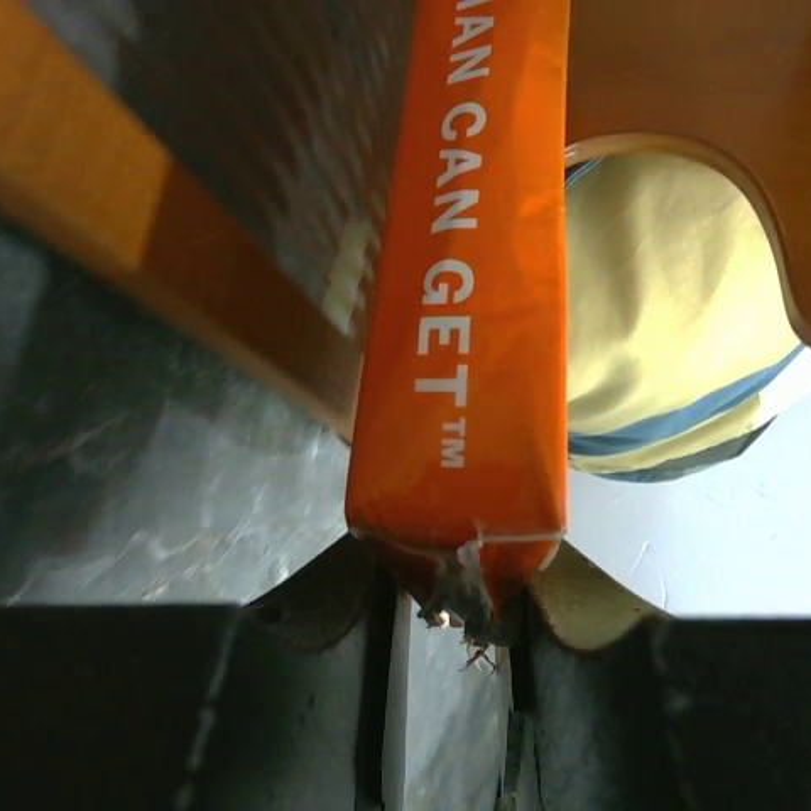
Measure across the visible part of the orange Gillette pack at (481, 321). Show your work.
Actual size ≈ 2.1 cm
Edge pixels: (373, 321), (565, 322)
Size in pixels = sqrt((565 - 373)^2 + (322 - 321)^2) = 192 px
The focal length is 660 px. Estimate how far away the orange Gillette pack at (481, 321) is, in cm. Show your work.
Distance from the camera = focal length * actual size / size in pixels = 660 * 2.1 / 192 = 7.2 cm
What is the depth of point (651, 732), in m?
0.031
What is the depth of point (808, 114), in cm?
20.0
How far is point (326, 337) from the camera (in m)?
0.155
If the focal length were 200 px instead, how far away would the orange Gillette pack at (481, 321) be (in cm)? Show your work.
Distance from the camera = focal length * actual size / size in pixels = 200 * 2.1 / 192 = 2.2 cm
